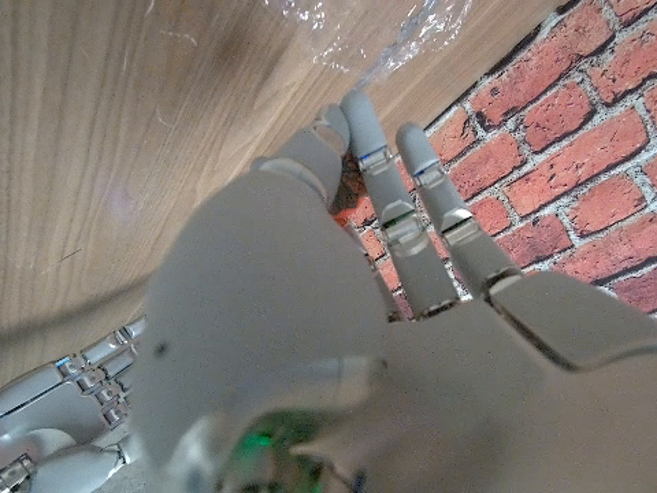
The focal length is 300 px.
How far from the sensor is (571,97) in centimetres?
40.1

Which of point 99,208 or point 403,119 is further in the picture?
point 403,119

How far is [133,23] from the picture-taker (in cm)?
15.0

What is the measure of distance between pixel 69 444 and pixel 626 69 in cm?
73.4

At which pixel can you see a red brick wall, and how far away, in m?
[637, 165], 0.377 m

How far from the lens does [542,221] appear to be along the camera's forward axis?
0.45 m

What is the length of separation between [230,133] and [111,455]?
0.963 feet

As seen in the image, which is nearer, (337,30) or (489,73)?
(337,30)

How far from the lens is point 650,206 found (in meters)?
0.38

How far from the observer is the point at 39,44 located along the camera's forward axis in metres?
0.14

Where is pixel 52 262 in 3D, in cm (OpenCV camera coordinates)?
(-22.8, 1.3, 27.7)

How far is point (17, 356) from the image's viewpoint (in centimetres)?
40.8

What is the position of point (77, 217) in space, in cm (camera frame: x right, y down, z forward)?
(-18.4, -2.0, 24.4)

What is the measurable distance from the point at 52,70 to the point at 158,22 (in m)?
0.05

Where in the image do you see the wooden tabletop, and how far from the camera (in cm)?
[104, 152], 20.5 cm

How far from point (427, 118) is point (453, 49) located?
0.15 meters

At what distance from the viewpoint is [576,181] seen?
0.42 m

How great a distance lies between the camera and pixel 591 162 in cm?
40.2

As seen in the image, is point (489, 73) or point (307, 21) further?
point (489, 73)
